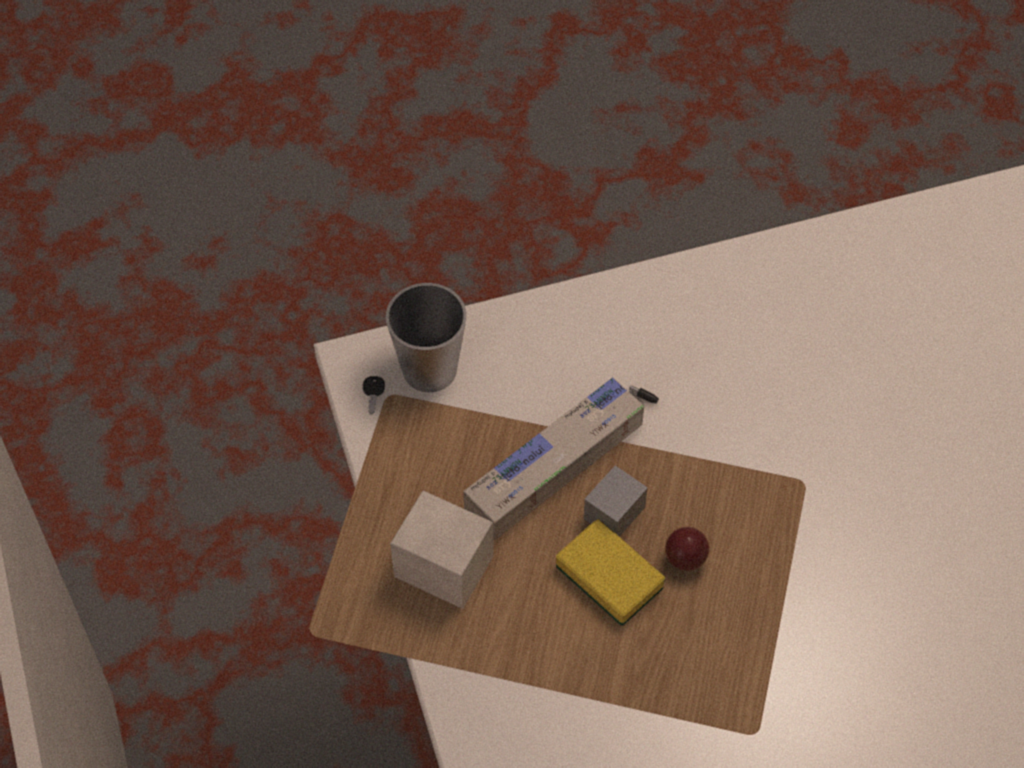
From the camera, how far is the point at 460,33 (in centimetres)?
322.7

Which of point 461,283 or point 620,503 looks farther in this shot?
point 461,283

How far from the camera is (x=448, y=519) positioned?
186.2 centimetres

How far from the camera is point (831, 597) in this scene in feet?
6.221

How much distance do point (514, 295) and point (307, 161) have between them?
107.9cm

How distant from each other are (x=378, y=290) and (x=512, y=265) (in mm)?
207

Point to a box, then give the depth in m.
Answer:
(442, 549), 1.845 m

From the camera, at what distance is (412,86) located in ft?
10.387

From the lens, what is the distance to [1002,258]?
211.2 centimetres

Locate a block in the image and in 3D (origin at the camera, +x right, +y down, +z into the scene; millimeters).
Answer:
(616,501), at (101, 114, 1907)

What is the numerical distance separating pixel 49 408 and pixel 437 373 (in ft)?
3.423

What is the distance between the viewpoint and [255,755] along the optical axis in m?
2.557

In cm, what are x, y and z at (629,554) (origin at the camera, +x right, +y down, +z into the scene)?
(11.3, 16.4, 189.4)

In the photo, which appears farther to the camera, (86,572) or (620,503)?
(86,572)

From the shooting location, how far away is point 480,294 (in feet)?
9.669

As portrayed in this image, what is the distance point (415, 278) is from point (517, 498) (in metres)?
1.096

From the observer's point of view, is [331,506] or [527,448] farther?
[331,506]

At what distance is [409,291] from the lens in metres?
1.974

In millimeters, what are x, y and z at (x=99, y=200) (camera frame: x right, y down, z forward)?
(-639, -284, 3044)
